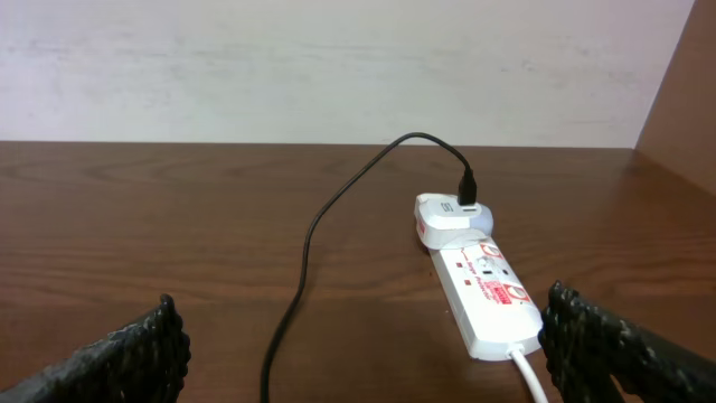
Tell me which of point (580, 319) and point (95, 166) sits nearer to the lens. Point (580, 319), it seems.
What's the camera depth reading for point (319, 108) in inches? 23.1 in from the camera.
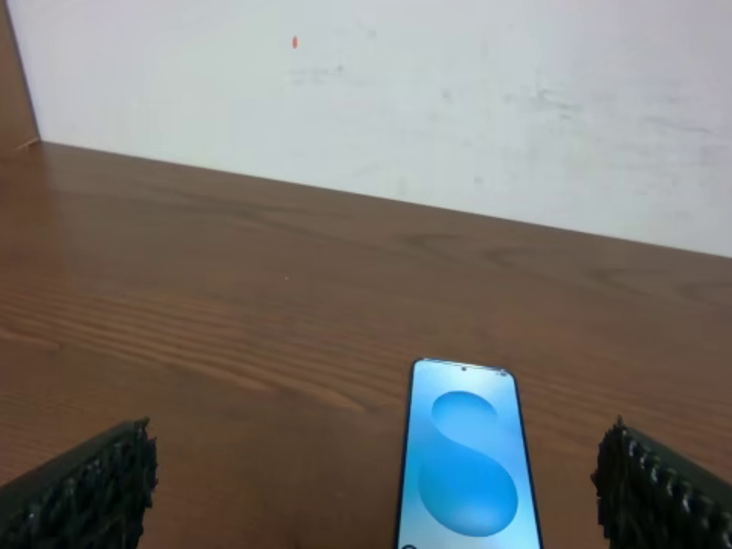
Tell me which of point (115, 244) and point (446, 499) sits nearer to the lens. Point (446, 499), it seems.
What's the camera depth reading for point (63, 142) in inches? 26.5 in from the camera.
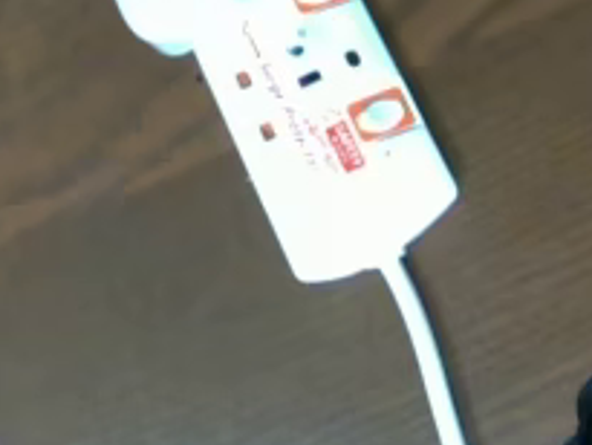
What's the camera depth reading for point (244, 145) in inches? 14.2 in from the camera.
